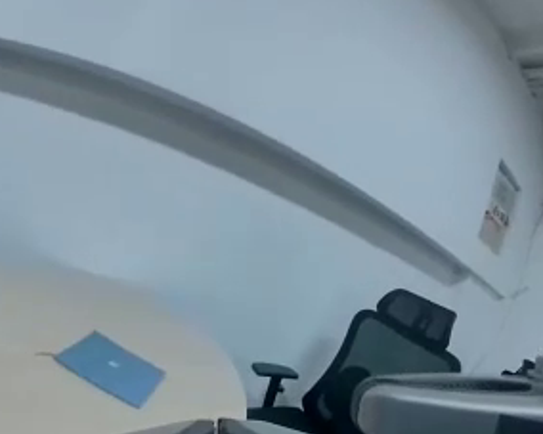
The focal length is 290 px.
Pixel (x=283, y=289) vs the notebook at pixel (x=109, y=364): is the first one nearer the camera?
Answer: no
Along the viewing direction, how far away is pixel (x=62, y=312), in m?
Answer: 0.632
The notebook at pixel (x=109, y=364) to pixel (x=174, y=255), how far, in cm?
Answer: 65.3
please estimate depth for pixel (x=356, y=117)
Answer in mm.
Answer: 1277
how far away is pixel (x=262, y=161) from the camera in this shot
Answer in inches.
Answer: 49.4
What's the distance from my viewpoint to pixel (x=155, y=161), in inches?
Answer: 42.9
